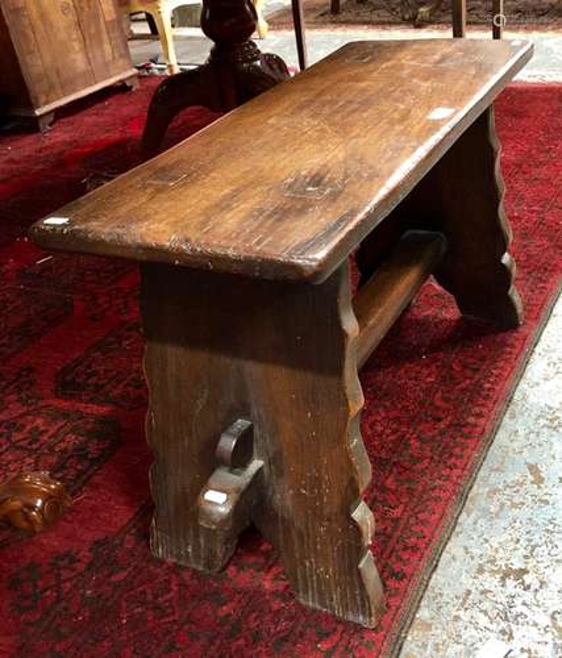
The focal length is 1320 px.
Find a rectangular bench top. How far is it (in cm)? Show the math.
Location: (296, 162)
Endpoints: (44, 245), (529, 55)
Span in pixels = sqrt((529 - 44)^2 + (245 - 55)^2) = 521 px
Physical span ≈ 65.3 cm
Distance from the camera = focal length * physical span / span in pixels = 1320 * 65.3 / 521 = 165.4 cm
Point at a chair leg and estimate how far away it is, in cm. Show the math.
Location: (166, 36)
Endpoints: (158, 4), (174, 73)
Span in pixels = sqrt((174 - 158)^2 + (73 - 4)^2) = 71 px
Physical span ≈ 22.6 cm
Distance from the camera = focal length * physical span / span in pixels = 1320 * 22.6 / 71 = 420.2 cm
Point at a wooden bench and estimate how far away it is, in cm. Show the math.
Location: (292, 292)
Endpoints: (198, 565), (395, 44)
Span in pixels = sqrt((395 - 198)^2 + (565 - 44)^2) = 557 px
Physical span ≈ 70.3 cm
Distance from the camera = focal length * physical span / span in pixels = 1320 * 70.3 / 557 = 166.6 cm
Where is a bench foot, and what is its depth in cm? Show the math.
Location: (287, 423)
Endpoints: (203, 273), (342, 617)
Span in pixels = sqrt((342 - 203)^2 + (617 - 273)^2) = 371 px
Physical span ≈ 46.5 cm
Distance from the camera = focal length * physical span / span in pixels = 1320 * 46.5 / 371 = 165.4 cm
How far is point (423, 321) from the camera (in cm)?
231.7
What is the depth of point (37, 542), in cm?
185.4
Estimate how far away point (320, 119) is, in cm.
182.6
